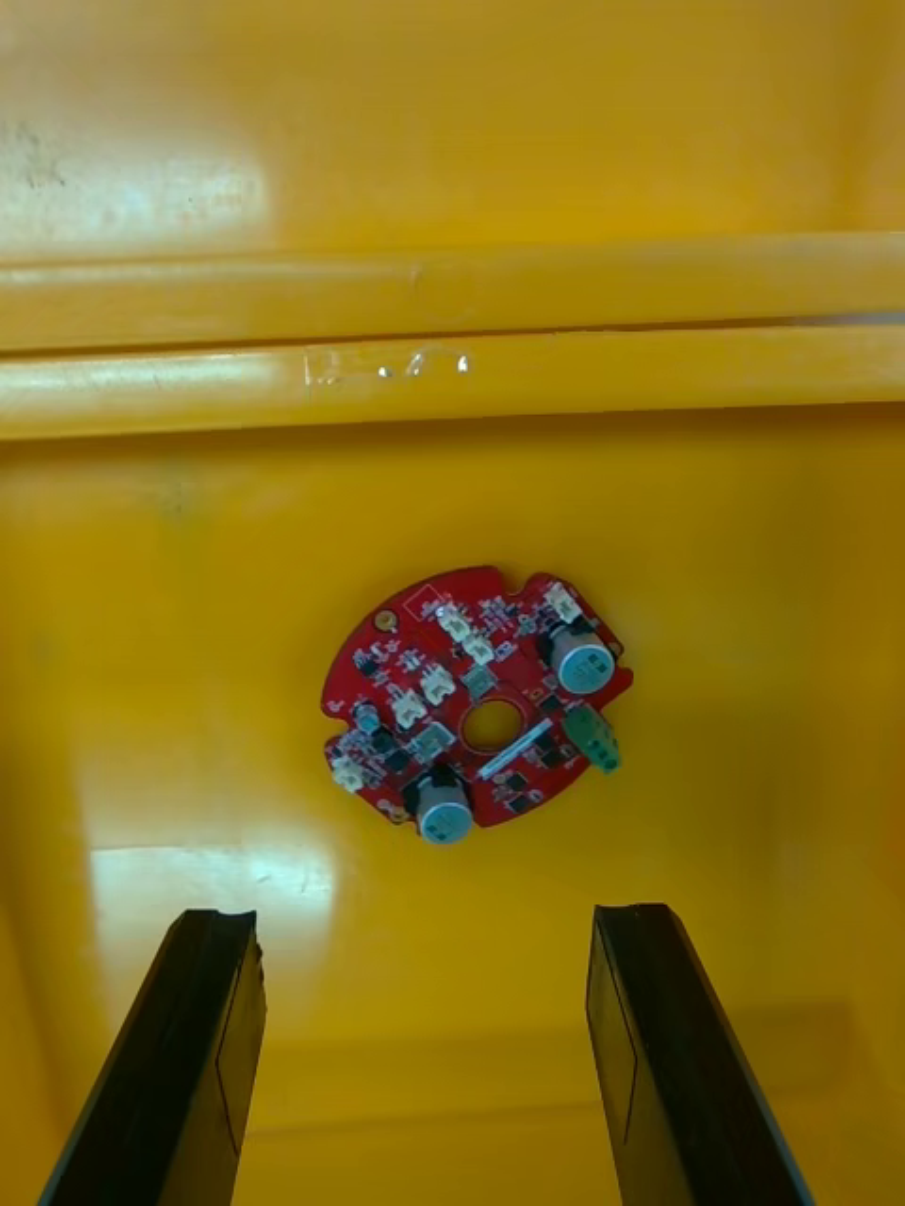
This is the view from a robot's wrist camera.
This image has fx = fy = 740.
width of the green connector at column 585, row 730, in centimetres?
1.2
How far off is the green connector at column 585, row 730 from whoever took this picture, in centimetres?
22.5
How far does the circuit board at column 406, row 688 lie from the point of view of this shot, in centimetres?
21.8
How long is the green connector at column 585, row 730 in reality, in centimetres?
2.2
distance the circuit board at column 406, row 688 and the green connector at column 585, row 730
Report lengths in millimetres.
56
